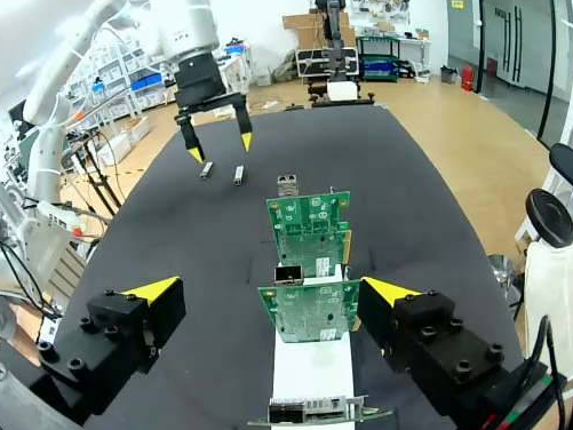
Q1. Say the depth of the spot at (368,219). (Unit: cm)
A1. 34.9

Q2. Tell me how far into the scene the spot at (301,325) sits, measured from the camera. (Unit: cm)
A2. 17.4

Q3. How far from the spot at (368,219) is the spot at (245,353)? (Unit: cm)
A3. 25.2

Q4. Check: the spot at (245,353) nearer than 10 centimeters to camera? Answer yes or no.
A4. no

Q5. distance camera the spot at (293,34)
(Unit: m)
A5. 3.037

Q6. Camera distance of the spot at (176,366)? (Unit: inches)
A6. 8.7

